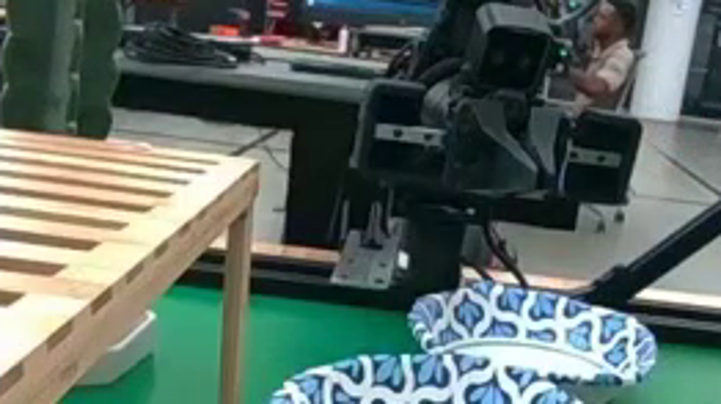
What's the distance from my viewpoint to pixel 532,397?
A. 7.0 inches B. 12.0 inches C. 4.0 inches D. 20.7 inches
D
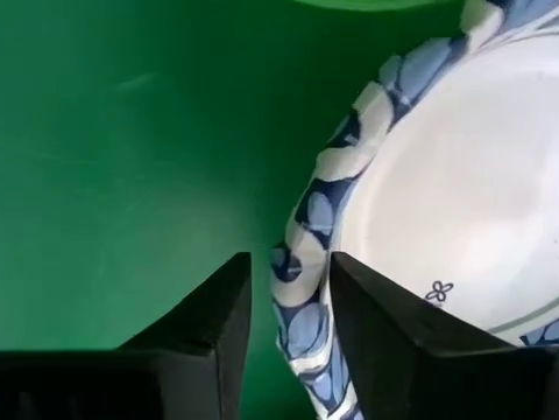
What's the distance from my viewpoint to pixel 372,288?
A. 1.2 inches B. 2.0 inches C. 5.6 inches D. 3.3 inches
D
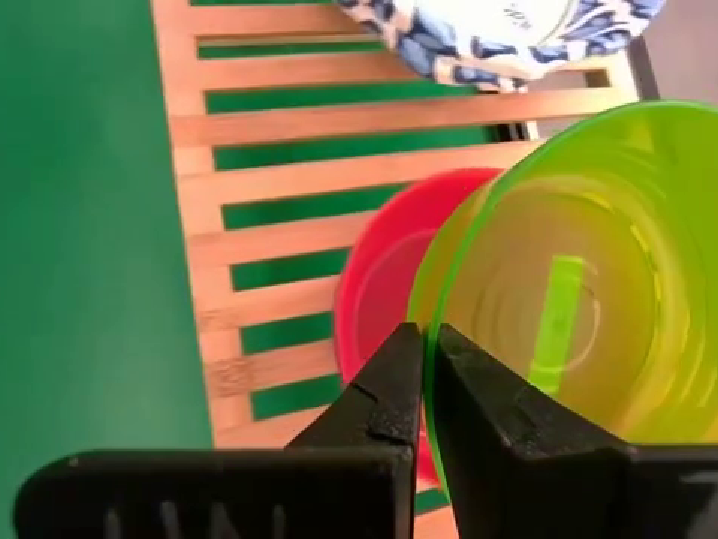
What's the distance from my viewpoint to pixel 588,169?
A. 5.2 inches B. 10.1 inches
A
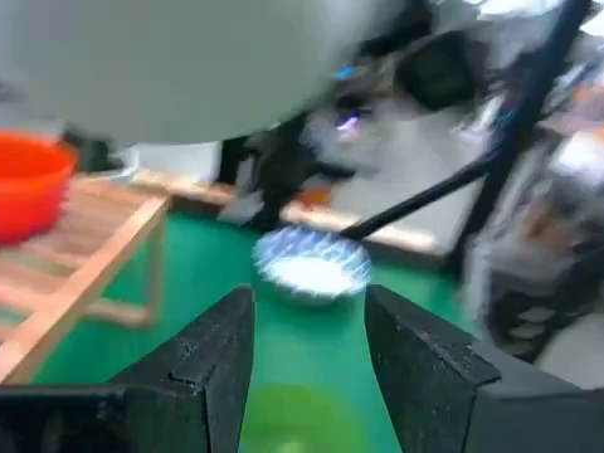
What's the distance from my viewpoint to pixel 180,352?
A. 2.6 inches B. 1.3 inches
A
